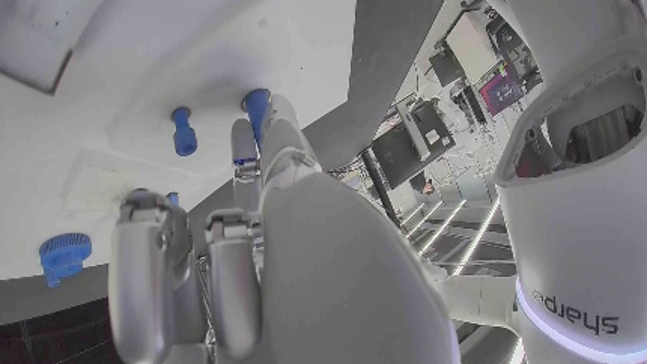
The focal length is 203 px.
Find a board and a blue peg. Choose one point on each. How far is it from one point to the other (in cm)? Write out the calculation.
Board: at (229, 60), depth ≈ 9.5 cm
Blue peg: at (185, 131), depth ≈ 9.7 cm
Gap in the image plane ≈ 4.0 cm
Depth gap = 9.7 - 9.5 = 0.2 cm
Straight-line distance = √(gap in the image plane² + depth gap²) = √(4.0² + 0.2²) = 4.0 cm
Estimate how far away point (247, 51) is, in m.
0.10
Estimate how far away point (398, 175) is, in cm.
128.9
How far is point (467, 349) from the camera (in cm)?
229.8
